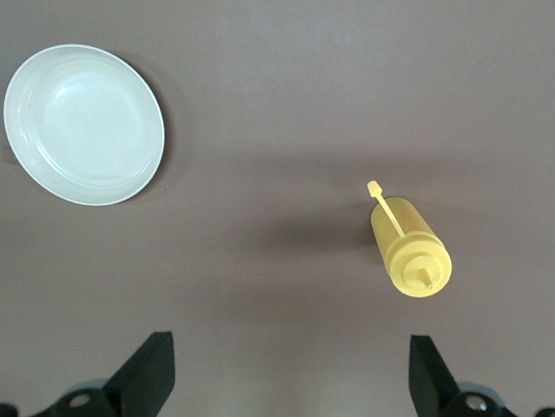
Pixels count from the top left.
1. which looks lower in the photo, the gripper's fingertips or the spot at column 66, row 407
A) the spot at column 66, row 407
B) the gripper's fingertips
A) the spot at column 66, row 407
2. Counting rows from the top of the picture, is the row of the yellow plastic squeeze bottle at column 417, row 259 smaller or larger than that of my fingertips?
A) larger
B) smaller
B) smaller
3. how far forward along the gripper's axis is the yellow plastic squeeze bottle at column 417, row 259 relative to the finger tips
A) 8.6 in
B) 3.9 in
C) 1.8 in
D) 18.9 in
A) 8.6 in
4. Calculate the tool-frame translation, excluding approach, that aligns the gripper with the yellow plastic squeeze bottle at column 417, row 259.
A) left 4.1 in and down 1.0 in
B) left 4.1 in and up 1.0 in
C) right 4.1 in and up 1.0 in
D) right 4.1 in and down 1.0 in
D) right 4.1 in and down 1.0 in
